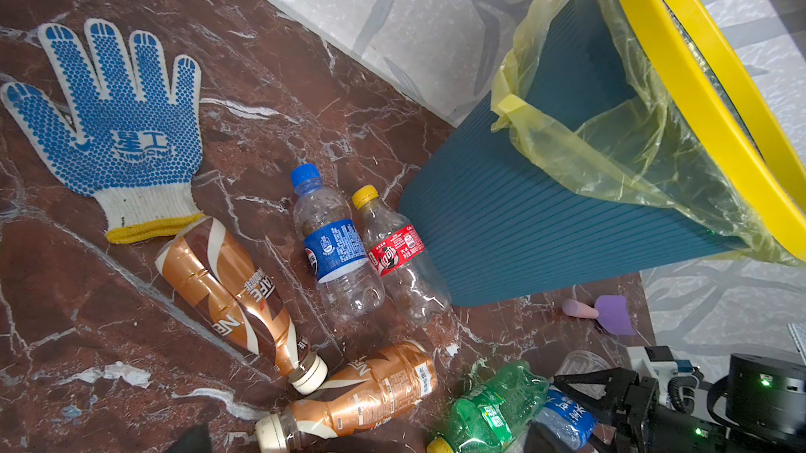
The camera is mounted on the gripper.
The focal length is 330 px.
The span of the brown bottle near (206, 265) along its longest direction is 6.4 inches.
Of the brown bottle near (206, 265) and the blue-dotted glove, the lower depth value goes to the brown bottle.
